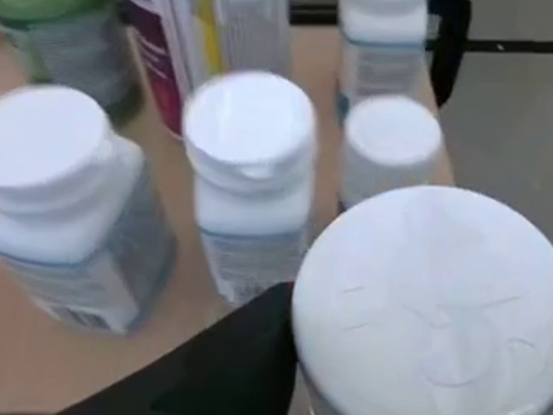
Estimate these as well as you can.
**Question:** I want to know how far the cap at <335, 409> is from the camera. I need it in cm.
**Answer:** roughly 8.2 cm

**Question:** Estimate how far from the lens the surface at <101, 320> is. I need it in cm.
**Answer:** roughly 22.0 cm

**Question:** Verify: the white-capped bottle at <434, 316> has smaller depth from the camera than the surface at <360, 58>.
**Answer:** yep

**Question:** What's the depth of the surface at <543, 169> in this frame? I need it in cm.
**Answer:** roughly 150.8 cm

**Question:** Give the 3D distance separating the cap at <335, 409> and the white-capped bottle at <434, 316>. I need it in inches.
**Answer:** roughly 0.8 in

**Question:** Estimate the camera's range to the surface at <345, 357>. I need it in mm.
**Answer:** roughly 85 mm

